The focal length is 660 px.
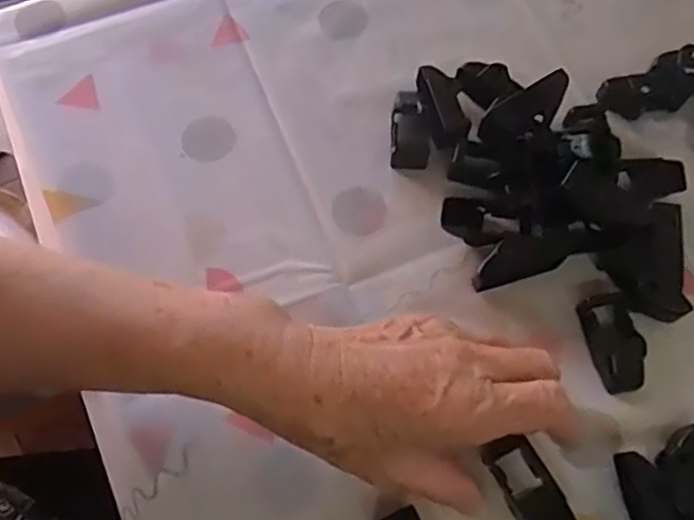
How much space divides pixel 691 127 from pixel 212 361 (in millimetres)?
322

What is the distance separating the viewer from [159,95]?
0.411 meters

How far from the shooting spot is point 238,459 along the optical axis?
34.0cm

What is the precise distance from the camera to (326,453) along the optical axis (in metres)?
0.282

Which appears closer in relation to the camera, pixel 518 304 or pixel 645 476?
pixel 645 476

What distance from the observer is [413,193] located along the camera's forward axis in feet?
1.288

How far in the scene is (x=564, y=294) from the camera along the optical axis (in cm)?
36.7

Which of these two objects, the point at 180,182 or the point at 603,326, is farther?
the point at 180,182

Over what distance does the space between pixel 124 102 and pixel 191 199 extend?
0.262 ft

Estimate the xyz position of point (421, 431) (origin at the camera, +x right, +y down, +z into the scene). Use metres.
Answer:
(0.031, 0.071, 0.275)

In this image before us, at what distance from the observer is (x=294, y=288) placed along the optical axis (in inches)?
14.30

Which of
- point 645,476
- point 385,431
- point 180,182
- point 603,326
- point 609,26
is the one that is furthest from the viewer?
point 609,26

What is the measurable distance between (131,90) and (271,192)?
0.373 feet

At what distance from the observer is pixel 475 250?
1.243 ft

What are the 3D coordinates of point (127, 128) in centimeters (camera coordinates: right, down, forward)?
(-13.3, -8.0, 40.3)

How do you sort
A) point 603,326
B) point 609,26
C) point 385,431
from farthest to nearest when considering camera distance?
point 609,26 > point 603,326 > point 385,431

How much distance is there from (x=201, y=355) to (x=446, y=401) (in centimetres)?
10.2

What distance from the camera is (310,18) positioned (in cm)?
43.7

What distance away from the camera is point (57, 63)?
16.53 inches

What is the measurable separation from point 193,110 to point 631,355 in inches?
11.35

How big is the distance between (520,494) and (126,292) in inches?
8.34

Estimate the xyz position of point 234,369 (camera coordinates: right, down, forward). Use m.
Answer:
(-0.047, 0.045, 0.274)

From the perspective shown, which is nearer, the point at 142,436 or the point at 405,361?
the point at 405,361
